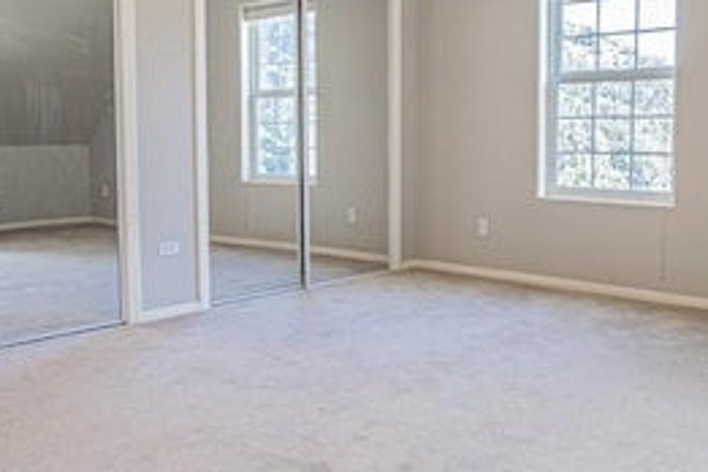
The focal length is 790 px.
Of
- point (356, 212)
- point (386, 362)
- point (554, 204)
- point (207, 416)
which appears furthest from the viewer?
point (356, 212)

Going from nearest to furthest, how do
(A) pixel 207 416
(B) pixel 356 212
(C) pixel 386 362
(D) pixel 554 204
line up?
(A) pixel 207 416 < (C) pixel 386 362 < (D) pixel 554 204 < (B) pixel 356 212

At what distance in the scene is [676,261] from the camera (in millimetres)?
4432

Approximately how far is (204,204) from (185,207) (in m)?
0.12

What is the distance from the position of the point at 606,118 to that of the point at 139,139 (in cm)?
273

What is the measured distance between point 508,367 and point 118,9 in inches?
104

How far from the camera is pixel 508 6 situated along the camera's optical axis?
508 cm

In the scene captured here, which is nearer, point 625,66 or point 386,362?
point 386,362

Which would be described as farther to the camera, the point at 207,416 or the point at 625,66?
the point at 625,66

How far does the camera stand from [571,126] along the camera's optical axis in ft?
16.2

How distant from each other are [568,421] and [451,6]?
3.50m

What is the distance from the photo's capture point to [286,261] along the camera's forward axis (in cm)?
585

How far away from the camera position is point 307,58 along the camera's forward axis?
523 cm

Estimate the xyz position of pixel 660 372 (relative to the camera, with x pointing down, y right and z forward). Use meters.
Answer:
(0.56, 1.28, 3.21)

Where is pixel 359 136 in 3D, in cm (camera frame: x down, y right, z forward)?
(-74, 6, 583)

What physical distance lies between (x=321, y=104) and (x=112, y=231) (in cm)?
172

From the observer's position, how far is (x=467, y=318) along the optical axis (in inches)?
166

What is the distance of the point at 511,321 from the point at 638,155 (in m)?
1.39

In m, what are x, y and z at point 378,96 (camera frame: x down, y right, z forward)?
(-1.02, 0.20, 5.68)

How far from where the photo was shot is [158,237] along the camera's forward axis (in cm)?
436

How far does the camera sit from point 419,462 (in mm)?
2439

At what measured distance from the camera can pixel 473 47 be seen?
5.30 m

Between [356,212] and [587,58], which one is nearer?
[587,58]
